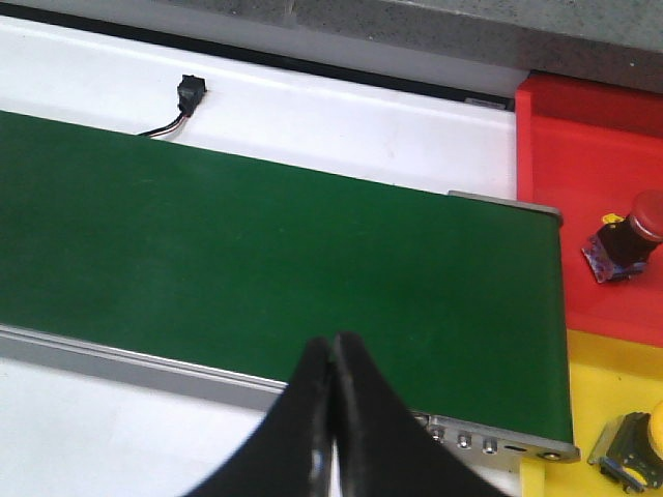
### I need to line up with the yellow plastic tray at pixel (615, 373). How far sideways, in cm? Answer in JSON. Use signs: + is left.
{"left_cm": -19.6}

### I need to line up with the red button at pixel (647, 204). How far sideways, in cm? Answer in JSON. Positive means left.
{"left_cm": -20.9}

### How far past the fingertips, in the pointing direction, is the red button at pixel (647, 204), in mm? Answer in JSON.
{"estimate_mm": 234}

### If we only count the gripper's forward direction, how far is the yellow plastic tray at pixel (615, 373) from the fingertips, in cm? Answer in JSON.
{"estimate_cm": 20.6}

